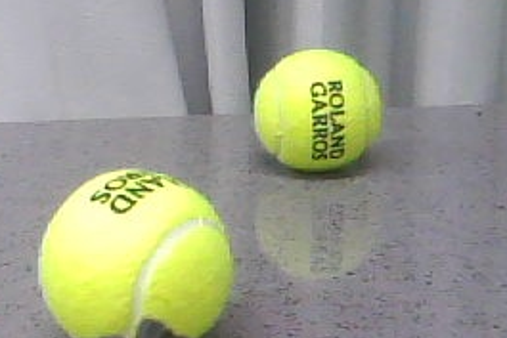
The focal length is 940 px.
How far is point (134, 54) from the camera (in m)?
0.650
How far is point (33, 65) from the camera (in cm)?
66.1
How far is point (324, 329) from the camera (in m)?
0.352
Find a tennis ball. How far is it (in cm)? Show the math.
Pixel: (136, 251)
Opposite edges: (39, 254), (230, 254)
Apparent size = 230 - 39 = 191 px
Physical size ≈ 6.6 cm
Distance from the camera = focal length · physical size / apparent size = 940 · 6.6 / 191 = 32.5 cm
